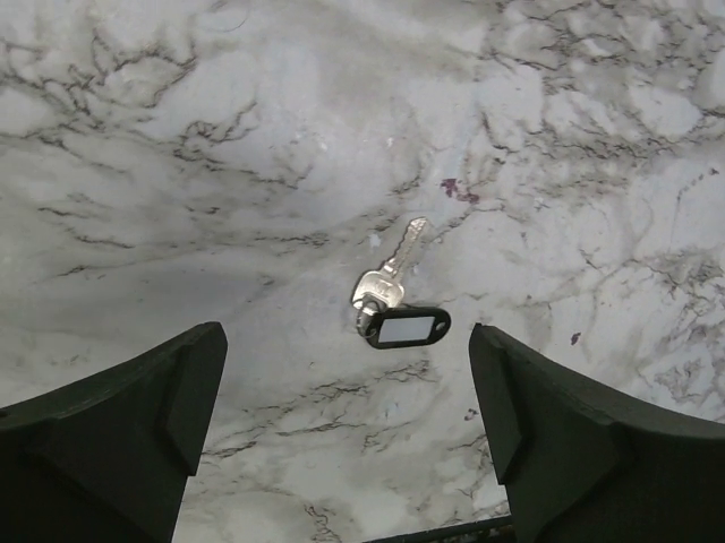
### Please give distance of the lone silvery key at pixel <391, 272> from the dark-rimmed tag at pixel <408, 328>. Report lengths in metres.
roughly 0.031m

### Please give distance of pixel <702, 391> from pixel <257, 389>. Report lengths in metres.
roughly 0.418m

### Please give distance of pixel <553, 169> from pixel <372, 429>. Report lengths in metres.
roughly 0.171m

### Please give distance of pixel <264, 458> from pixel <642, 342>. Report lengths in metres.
roughly 0.287m

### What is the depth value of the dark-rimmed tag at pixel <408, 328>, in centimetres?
Around 22.2cm.

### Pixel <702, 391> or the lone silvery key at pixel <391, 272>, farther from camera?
Pixel <702, 391> is more distant.

